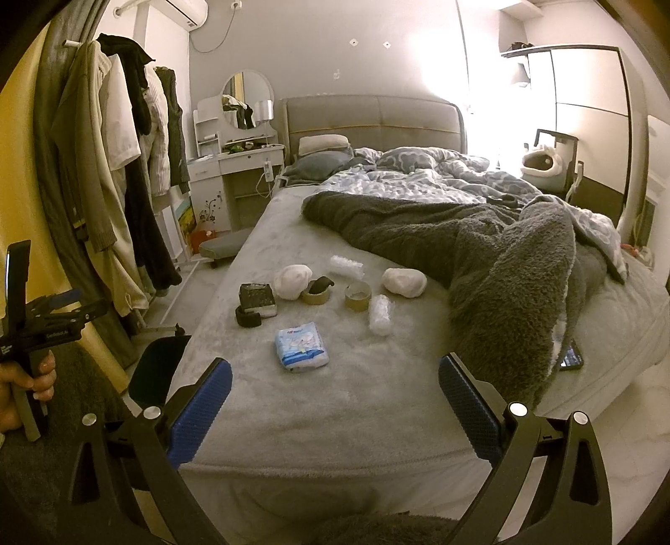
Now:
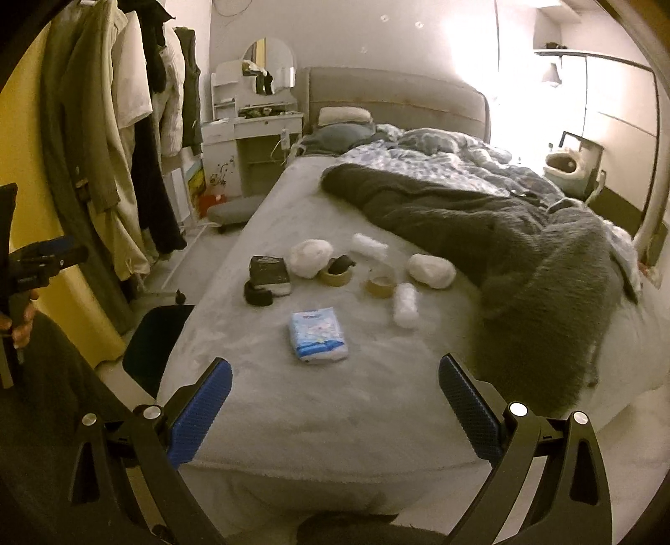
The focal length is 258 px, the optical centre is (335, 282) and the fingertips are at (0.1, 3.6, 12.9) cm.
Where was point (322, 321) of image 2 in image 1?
[304, 334]
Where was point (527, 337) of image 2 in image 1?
[486, 327]
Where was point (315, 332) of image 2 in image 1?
[298, 344]
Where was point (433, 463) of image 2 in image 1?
[416, 453]
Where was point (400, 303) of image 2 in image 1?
[375, 313]
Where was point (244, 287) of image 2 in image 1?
[235, 312]
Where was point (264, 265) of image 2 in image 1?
[252, 291]
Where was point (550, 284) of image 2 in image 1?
[505, 276]
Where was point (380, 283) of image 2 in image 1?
[356, 298]
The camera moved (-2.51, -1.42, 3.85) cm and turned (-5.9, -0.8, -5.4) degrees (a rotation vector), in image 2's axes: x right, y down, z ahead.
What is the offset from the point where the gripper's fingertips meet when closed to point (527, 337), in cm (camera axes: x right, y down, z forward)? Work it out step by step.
Match in image 1: (486, 327)
Lens distortion: too large to triangulate
Depth ~ 17.6 cm
Right of the camera ~ 16.9 cm
Down from the camera ~ 4.9 cm
From the fingertips = (right, down, depth) - fingertips = (16.9, 4.9, 17.6) - (0.1, 3.6, 12.9) = (16.8, 1.3, 4.7) cm
Would closing now pinch that exact spot? no
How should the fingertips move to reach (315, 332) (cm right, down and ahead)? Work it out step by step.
Match in image 1: (298, 344)
Lens distortion: too large to triangulate
Depth ~ 27.8 cm
Right of the camera = (x - centre x) * depth / focal length = (315 - 335) * 27.8 / 258 = -2.2 cm
Down from the camera = (y - centre y) * depth / focal length = (332 - 282) * 27.8 / 258 = 5.4 cm
From the fingertips = (right, down, depth) - fingertips = (-2.2, 5.4, 27.8) - (0.1, 3.6, 12.9) = (-2.3, 1.8, 14.9) cm
Would closing now pinch that exact spot? no
